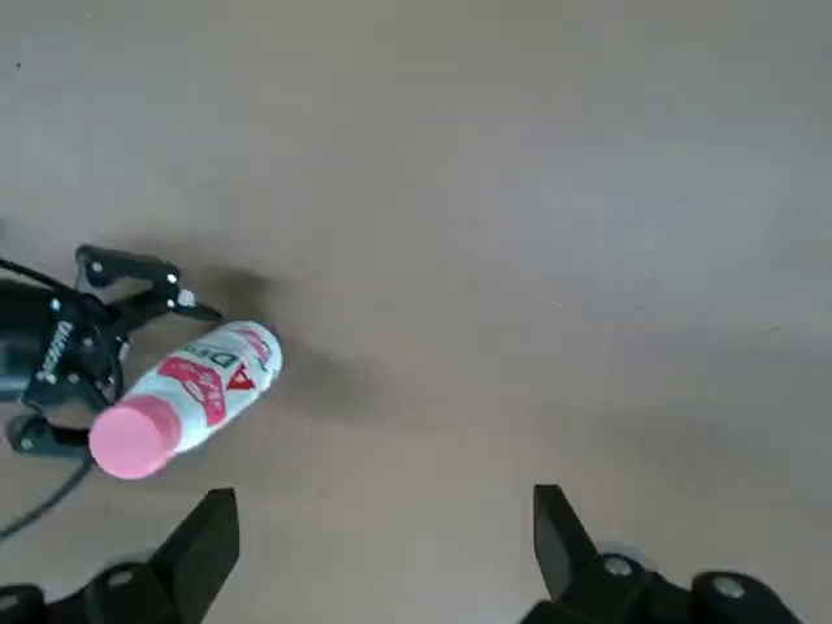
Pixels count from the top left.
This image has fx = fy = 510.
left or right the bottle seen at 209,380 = left
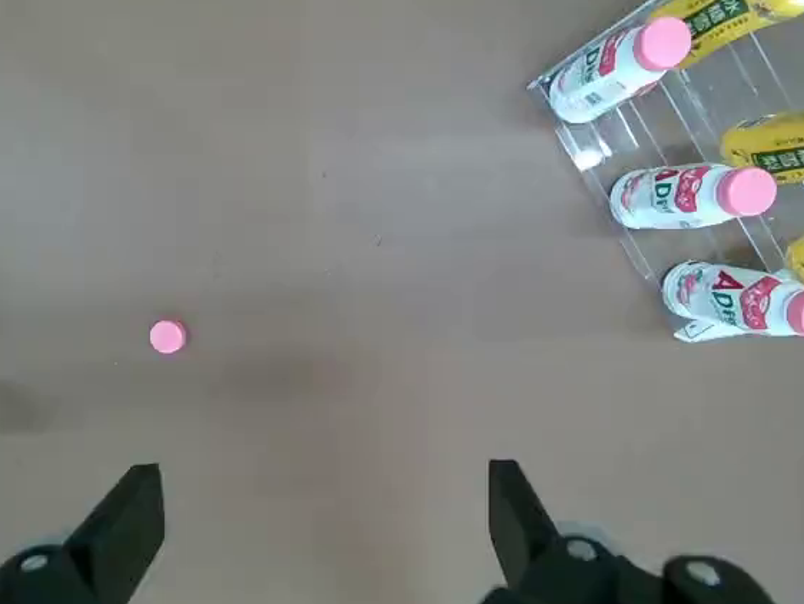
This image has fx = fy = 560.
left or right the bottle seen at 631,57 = right
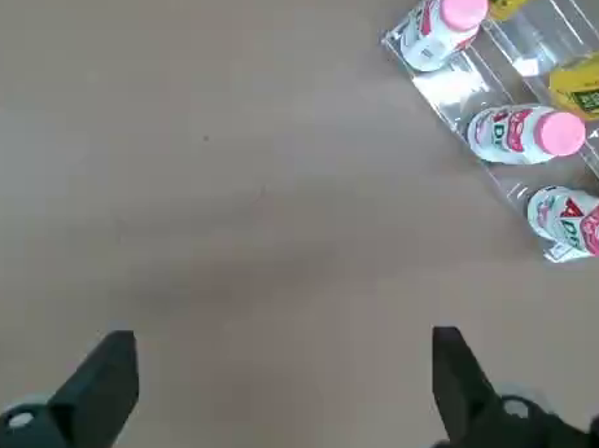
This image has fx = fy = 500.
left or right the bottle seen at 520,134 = right
